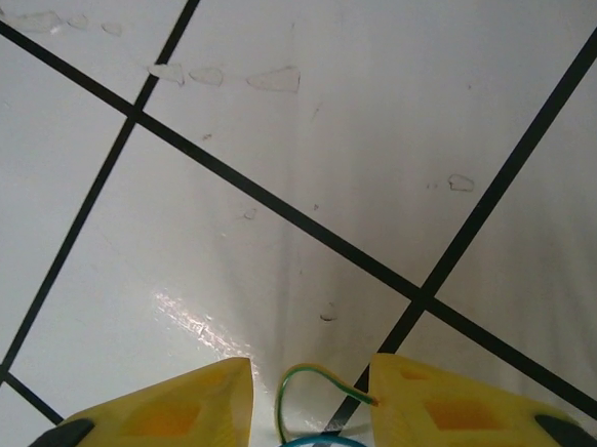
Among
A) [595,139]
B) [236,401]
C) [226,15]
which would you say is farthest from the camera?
[226,15]

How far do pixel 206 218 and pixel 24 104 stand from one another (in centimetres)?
7.6

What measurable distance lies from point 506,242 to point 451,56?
49 mm

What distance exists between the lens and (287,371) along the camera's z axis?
0.373ft

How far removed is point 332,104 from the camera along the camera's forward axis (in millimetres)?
110

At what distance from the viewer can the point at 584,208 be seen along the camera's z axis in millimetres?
96

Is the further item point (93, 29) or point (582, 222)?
point (93, 29)

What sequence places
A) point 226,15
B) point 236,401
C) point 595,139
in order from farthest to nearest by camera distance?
point 226,15 → point 595,139 → point 236,401

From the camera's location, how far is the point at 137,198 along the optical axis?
0.406ft

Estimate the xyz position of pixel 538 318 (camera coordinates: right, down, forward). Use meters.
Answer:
(0.059, 0.023, 0.099)

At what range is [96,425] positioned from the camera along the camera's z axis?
0.205ft

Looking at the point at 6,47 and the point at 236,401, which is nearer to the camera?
the point at 236,401

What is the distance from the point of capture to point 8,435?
137 millimetres

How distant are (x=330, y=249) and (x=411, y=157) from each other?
0.032m

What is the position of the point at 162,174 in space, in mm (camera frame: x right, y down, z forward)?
(-41, -15, 122)

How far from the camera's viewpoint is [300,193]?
11.2 cm

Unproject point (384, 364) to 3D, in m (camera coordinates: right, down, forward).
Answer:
(0.018, 0.030, 0.084)

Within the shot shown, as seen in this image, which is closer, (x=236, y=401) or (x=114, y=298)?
(x=236, y=401)

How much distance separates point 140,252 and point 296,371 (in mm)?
59

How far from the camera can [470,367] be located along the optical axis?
10.3 cm

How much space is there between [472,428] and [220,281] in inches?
2.91

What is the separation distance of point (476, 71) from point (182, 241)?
93 millimetres

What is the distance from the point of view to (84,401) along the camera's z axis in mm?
130
